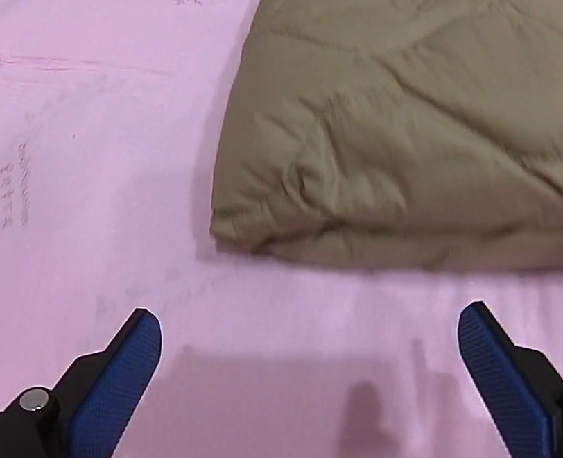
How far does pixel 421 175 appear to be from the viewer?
14.8 centimetres

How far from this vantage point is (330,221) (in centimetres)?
17.0

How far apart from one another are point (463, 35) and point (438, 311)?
0.120m

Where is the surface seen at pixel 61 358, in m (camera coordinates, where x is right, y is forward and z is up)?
(-0.103, 0.174, -0.062)

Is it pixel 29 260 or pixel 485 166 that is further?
pixel 29 260

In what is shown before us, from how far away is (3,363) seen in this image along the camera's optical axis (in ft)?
0.569

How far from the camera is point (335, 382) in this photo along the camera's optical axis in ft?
0.521

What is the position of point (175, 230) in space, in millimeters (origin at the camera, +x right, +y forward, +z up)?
(-56, 221, -1)

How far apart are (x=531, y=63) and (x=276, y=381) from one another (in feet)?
0.543

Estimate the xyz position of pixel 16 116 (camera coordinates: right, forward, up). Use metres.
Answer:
(-0.228, 0.305, 0.089)

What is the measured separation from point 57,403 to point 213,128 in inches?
9.13

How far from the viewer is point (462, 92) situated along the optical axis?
0.475 ft

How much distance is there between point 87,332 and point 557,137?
215mm

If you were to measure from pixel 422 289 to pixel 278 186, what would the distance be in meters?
0.078

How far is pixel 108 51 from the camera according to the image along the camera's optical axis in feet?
1.108

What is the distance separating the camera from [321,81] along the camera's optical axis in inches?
6.59

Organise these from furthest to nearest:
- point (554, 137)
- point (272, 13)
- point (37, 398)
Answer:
point (272, 13), point (554, 137), point (37, 398)

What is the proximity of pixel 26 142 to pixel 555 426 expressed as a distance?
13.91 inches

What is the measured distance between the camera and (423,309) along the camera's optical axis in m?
0.174

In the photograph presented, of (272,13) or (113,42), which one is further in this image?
(113,42)

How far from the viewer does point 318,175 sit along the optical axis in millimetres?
164

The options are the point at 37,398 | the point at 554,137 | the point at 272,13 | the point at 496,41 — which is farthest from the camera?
the point at 272,13

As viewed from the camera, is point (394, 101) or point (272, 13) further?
point (272, 13)
